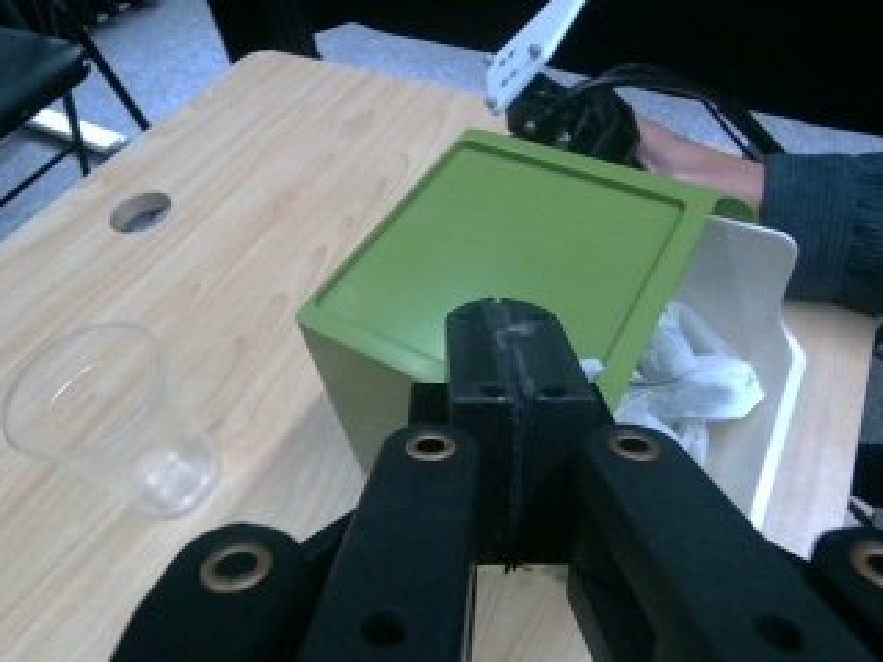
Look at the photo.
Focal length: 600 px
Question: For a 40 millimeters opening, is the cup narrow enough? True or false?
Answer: false

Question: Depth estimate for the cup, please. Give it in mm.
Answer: 294

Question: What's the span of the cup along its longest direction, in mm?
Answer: 101

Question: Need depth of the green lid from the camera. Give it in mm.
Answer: 249

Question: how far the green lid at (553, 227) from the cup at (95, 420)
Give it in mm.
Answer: 239

